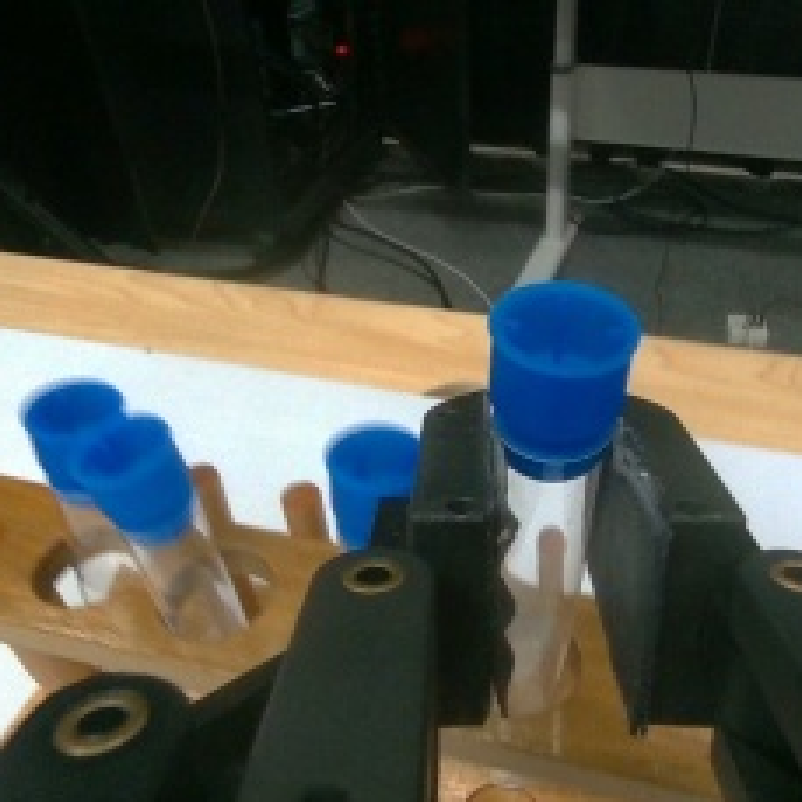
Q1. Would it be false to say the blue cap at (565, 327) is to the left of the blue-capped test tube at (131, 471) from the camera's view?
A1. Yes

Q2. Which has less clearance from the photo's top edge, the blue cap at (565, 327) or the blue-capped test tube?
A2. The blue cap

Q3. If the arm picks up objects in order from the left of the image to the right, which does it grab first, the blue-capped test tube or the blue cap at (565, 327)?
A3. The blue-capped test tube

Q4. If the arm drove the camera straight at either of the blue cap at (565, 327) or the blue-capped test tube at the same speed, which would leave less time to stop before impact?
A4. The blue cap

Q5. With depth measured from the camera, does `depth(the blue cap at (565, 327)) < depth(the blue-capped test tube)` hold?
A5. Yes

